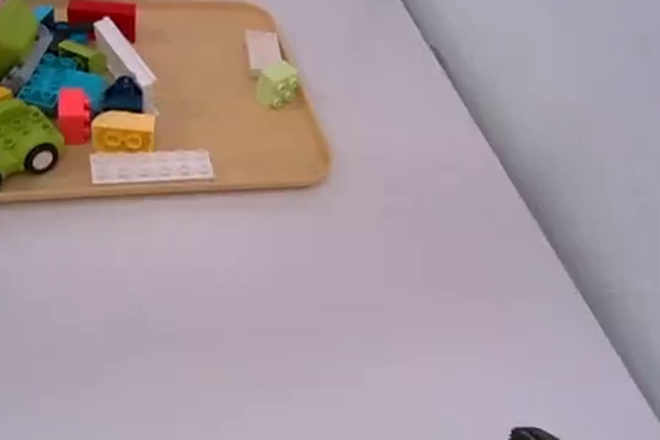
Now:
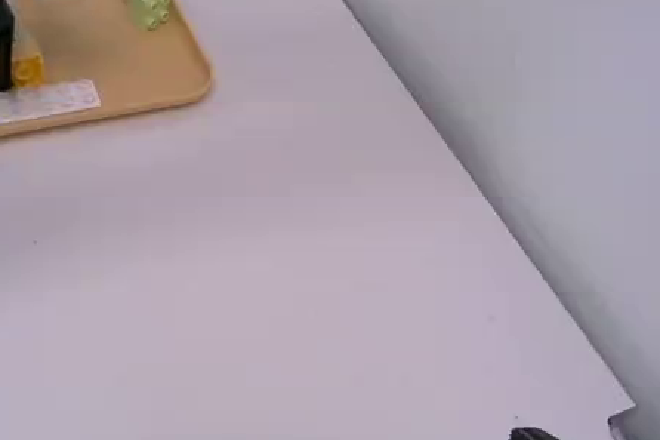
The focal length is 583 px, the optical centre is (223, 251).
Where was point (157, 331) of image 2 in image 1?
[254, 417]
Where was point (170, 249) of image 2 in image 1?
[274, 334]
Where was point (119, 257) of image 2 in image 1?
[223, 333]
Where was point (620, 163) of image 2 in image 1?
out of view
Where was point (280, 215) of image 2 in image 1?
[386, 314]
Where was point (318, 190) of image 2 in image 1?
[427, 294]
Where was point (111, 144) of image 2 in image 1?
[226, 217]
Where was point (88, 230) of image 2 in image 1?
[196, 301]
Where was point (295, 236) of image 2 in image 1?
[400, 338]
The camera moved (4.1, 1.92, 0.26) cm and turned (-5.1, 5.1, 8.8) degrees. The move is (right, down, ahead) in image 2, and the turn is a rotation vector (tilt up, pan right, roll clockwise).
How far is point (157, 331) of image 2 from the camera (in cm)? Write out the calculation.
Match in image 1: (254, 417)
Lens distortion: small
Corrected for the turn = (254, 417) rotated by (5.1, -5.1, -8.8) degrees = (223, 359)
Shift in x = 223 - 157 = 66 px
Pixels from centre = 223 - 223 = 0 px
Depth = (focal length * move right - pixels from centre * move ahead) / shift = (583 * 4.1 - 0 * 0.26) / 66 = (2390.3 - 0) / 66 = 2390.3 / 66 = 36.2 cm
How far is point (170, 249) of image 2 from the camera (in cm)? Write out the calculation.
Match in image 1: (274, 334)
Lens distortion: small
Corrected for the turn = (274, 334) rotated by (5.1, -5.1, -8.8) degrees = (230, 277)
Shift in x = 230 - 170 = 60 px
Pixels from centre = 230 - 223 = 7 px
Depth = (focal length * move right - pixels from centre * move ahead) / shift = (583 * 4.1 - 7 * 0.26) / 60 = (2390.3 - 1.82) / 60 = 2388.48 / 60 = 39.8 cm
